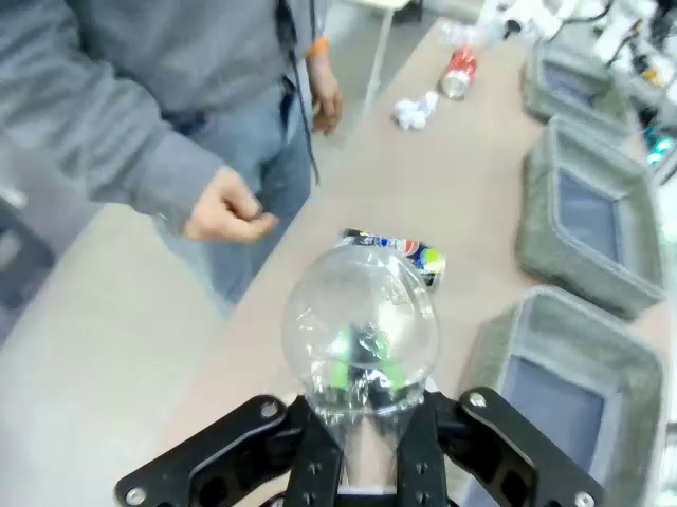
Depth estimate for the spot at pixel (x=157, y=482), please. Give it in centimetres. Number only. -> 7.5
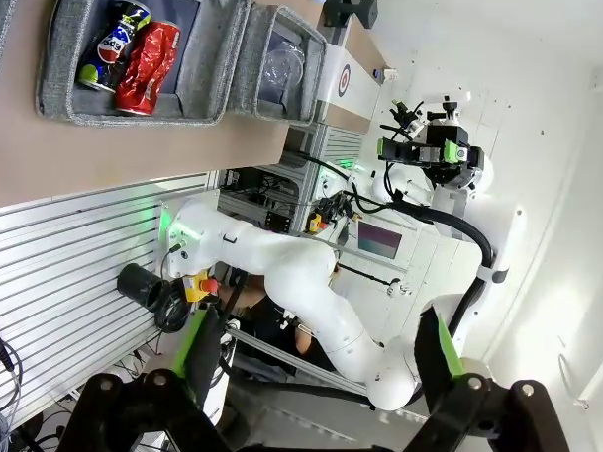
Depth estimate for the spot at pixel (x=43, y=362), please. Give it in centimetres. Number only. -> 56.0
